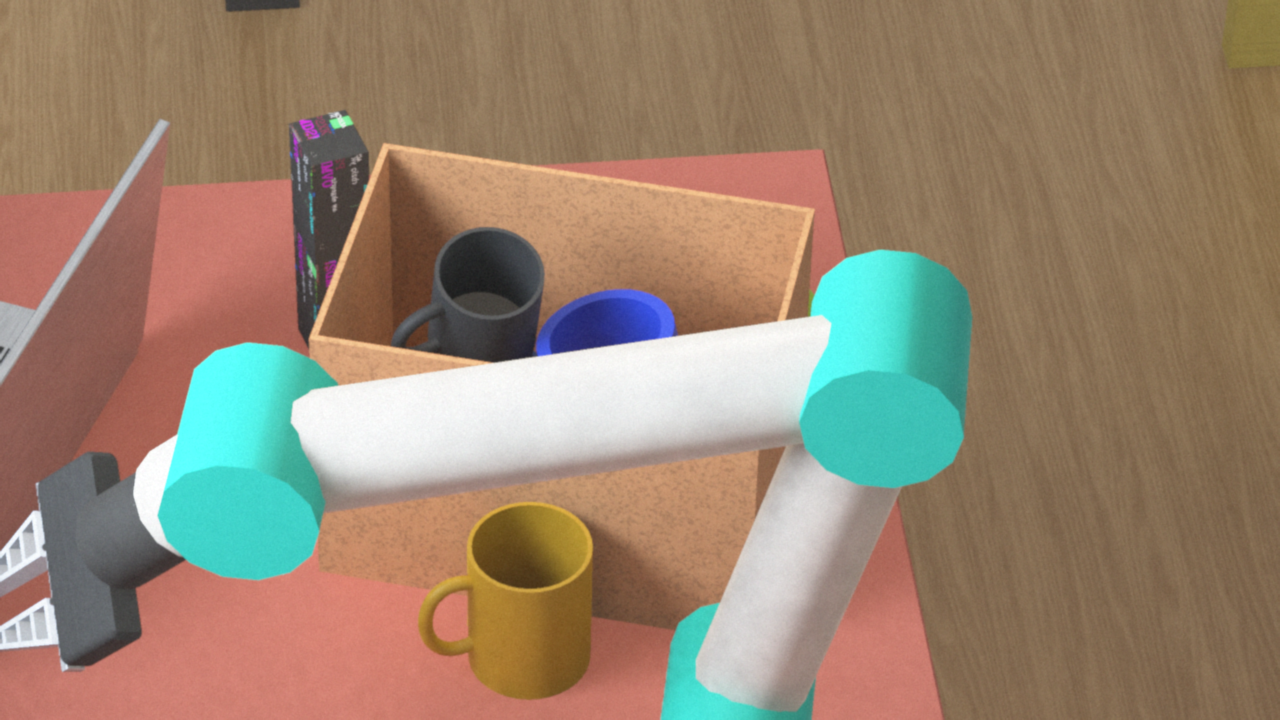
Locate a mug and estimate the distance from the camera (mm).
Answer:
[522,601], 2888 mm

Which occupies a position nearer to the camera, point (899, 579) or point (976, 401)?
point (899, 579)

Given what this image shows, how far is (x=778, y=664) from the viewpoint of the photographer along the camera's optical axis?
8.561 feet

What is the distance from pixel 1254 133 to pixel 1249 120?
2.1 centimetres

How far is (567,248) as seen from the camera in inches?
120.12

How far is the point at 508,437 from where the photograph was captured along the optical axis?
2457mm

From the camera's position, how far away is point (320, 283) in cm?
311.9

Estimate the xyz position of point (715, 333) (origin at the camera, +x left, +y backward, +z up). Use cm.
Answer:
(-4.2, -247.8, 1.5)

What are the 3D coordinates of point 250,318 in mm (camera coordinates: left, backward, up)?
(284, -3217, 30)

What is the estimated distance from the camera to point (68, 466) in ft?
8.603

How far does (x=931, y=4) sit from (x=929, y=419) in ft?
7.390

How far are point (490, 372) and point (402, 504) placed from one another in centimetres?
51.3

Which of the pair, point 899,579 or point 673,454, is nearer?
point 673,454

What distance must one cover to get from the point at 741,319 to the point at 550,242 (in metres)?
0.143

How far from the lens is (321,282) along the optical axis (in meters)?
3.119

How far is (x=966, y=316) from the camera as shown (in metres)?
2.491

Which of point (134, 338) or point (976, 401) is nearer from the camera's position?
point (134, 338)

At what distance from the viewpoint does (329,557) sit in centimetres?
302.3
